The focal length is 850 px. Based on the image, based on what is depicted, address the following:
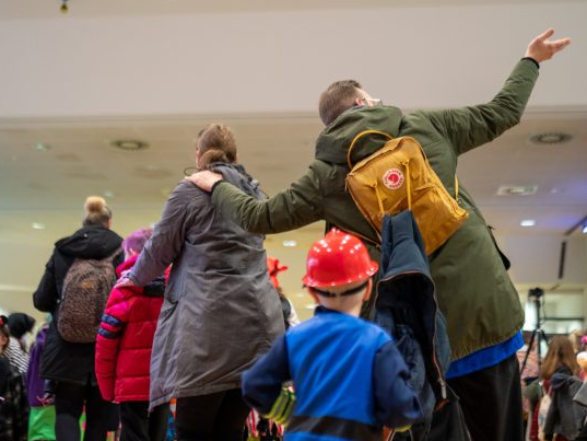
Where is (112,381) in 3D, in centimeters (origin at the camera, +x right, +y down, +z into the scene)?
(-69, 61, 320)

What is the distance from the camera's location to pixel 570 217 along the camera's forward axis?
43.6ft

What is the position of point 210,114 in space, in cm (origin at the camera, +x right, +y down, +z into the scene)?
(-76, -97, 774)

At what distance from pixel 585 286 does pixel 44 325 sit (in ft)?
39.4

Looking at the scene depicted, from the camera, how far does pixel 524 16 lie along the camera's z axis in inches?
297

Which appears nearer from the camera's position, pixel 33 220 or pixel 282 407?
pixel 282 407

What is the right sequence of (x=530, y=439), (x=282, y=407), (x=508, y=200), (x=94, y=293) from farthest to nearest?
(x=508, y=200), (x=530, y=439), (x=94, y=293), (x=282, y=407)

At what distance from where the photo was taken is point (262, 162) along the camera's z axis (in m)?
9.90

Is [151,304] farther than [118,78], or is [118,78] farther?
[118,78]

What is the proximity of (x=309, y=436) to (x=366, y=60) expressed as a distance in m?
6.19

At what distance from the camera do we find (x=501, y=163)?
989 cm

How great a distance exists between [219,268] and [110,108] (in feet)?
17.6

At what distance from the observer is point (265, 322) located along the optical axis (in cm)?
274

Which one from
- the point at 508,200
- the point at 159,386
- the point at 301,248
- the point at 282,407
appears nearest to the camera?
the point at 282,407

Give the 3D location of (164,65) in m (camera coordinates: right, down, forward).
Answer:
(-1.19, -1.44, 7.81)

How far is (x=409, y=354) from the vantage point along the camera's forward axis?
75.6 inches

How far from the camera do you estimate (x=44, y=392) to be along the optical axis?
488 centimetres

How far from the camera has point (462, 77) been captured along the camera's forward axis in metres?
7.52

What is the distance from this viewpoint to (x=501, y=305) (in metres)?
2.09

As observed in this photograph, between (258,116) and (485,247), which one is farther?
(258,116)

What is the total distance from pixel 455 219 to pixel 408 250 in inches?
7.9

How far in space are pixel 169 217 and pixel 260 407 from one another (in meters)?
1.09

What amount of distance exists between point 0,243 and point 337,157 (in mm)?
15344
